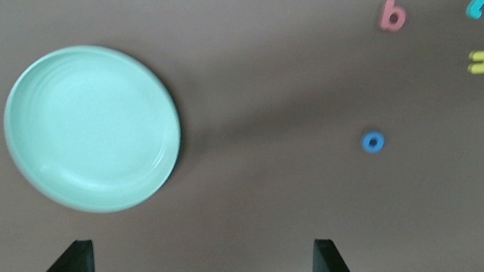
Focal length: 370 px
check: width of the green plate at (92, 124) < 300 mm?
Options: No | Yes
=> Yes
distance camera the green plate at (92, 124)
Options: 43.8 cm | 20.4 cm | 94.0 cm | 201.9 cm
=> 43.8 cm
